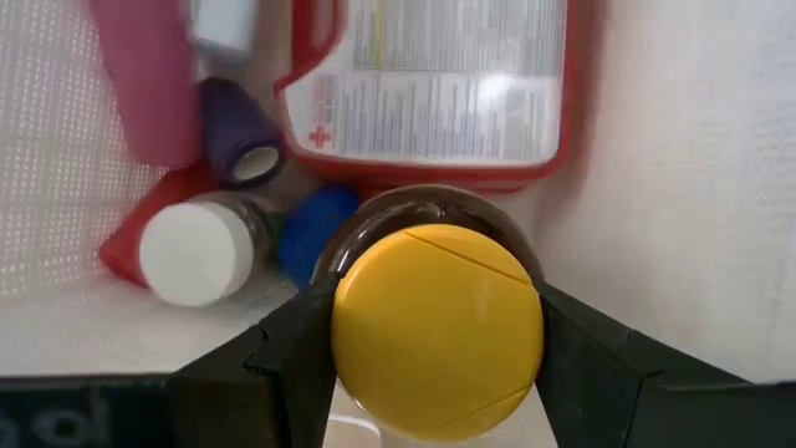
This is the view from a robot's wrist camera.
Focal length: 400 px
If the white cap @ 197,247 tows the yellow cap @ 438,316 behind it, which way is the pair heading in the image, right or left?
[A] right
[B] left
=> B
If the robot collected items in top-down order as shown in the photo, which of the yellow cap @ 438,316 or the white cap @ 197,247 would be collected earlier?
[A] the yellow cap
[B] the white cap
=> B
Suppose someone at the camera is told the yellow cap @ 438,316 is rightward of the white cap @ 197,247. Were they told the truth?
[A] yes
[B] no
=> A
